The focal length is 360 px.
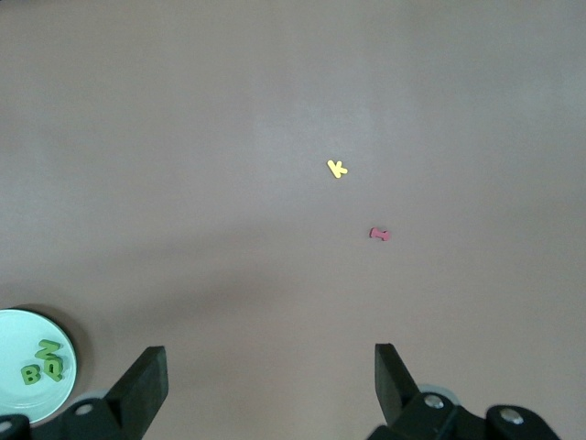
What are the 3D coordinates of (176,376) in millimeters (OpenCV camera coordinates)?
(-210, 274, 623)

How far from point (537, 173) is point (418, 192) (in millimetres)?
226

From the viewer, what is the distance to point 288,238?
0.61 metres

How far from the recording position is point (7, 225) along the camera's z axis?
57.6 cm

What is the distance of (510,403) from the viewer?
2.231 ft

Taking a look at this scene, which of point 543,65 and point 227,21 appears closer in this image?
point 227,21

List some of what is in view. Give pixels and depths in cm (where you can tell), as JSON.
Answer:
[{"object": "red letter", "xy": [380, 235], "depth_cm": 62.2}, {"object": "green plate", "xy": [12, 334]}]

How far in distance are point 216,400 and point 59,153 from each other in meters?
0.50

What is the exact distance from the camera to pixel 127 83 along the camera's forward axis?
1.864ft

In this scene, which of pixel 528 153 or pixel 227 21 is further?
pixel 528 153

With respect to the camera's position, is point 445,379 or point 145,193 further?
point 445,379

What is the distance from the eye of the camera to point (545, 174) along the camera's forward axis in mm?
637

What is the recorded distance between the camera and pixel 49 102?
562 mm

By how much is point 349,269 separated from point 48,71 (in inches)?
23.20

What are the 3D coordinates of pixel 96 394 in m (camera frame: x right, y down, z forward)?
(-0.348, 0.304, 0.616)

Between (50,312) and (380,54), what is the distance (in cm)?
70.8

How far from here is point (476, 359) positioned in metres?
0.67

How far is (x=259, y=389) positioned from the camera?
0.64m
